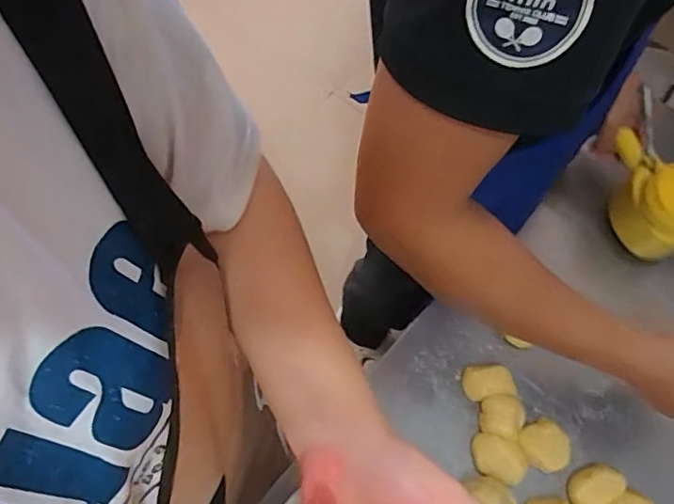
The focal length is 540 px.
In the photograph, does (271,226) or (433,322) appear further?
(433,322)

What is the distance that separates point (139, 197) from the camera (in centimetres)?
24.7

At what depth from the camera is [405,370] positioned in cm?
62.3

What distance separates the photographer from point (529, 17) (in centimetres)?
25.3

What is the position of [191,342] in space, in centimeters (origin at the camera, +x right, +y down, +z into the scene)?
(-8.0, 5.0, 29.5)

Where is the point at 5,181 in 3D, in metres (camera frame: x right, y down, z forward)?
(-0.119, -0.026, 0.193)

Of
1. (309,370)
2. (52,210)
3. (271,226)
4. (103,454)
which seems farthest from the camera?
(271,226)

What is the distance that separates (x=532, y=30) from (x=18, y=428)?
0.28 m

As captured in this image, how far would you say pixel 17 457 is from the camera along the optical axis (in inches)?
8.27

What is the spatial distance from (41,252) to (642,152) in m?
0.68

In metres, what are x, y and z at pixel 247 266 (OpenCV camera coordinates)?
(-0.059, 0.010, 0.353)

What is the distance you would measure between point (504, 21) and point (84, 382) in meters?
0.25

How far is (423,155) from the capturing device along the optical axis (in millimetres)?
334

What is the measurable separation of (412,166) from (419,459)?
0.18m

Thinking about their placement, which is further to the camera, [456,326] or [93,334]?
[456,326]

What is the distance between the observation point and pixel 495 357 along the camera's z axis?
24.97 inches

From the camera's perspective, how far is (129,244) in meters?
0.24

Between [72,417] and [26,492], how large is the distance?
0.03m

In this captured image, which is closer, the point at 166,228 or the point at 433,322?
the point at 166,228

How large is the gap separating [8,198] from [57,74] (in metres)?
0.05

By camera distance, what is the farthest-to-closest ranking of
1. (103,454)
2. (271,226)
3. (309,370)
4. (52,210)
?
1. (271,226)
2. (309,370)
3. (103,454)
4. (52,210)

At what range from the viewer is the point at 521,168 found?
50.8cm

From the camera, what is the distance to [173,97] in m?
0.28
